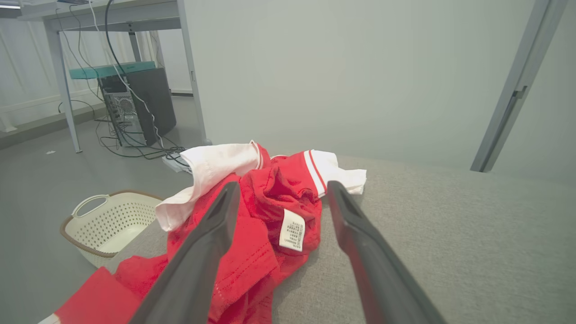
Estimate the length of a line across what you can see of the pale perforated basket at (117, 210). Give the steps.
Real size ≈ 23.7 cm
Edge pixels: (77, 247), (139, 191)
Size in pixels = √((139 - 77)² + (247 - 191)²) = 84 px
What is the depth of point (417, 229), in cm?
27.2
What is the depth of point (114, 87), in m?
1.12
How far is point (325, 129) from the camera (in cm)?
73.3
